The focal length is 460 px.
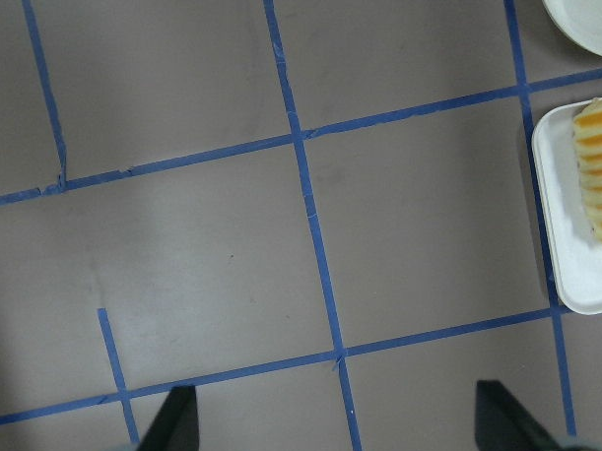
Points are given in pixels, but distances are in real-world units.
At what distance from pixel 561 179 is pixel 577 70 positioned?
0.11 meters

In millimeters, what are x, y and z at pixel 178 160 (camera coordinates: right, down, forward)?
(-128, -69, 479)

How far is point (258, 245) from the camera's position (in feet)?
1.60

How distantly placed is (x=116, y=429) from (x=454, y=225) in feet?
1.44

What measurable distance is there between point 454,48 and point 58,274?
1.578 feet

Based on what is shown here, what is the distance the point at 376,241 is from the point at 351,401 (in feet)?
0.59

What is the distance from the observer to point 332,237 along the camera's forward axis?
48.7 centimetres

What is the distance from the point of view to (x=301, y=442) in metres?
0.51

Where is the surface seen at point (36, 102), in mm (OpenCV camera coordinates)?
(-275, -128, 474)

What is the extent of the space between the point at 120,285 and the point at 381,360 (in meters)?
0.30

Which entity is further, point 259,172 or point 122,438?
point 122,438

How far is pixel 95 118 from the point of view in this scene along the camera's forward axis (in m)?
0.47

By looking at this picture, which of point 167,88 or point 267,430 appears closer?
point 167,88

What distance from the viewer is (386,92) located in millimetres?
470

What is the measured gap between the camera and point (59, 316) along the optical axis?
498 millimetres

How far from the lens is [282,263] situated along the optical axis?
0.49 metres

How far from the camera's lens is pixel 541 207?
0.48m

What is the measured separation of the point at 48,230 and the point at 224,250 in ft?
0.62

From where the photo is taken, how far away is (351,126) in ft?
1.55

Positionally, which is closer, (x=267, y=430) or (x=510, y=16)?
(x=510, y=16)

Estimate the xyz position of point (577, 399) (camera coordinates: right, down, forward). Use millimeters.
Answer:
(309, 194, 504)
